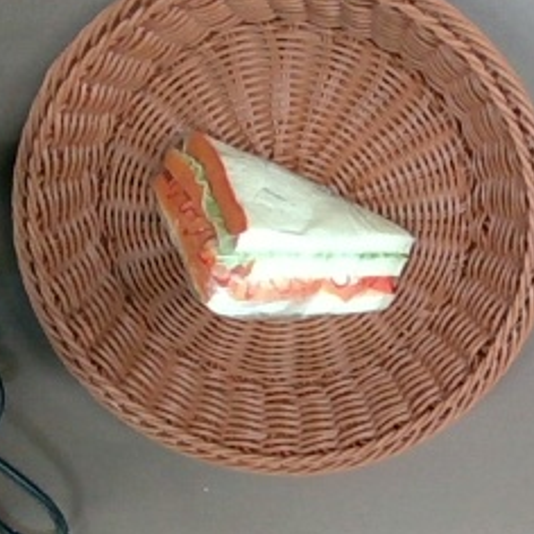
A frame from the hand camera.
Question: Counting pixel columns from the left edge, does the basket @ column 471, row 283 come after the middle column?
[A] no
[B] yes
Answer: B

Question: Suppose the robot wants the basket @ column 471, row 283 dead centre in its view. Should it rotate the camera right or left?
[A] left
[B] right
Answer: B

